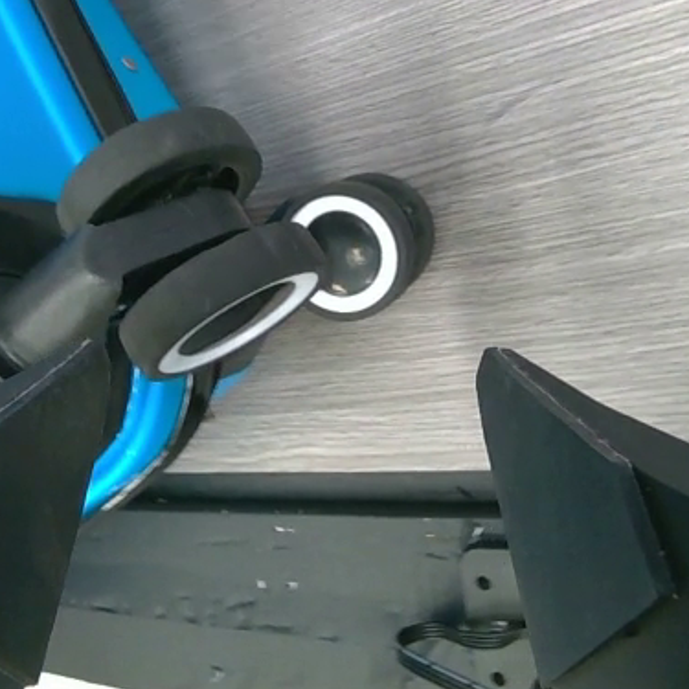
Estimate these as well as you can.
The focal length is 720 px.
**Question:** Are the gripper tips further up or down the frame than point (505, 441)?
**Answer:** up

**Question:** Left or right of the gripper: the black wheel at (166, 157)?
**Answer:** left

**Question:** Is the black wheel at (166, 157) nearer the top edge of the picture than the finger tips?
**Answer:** yes

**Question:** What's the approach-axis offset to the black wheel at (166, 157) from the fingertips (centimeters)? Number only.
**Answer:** 4.7

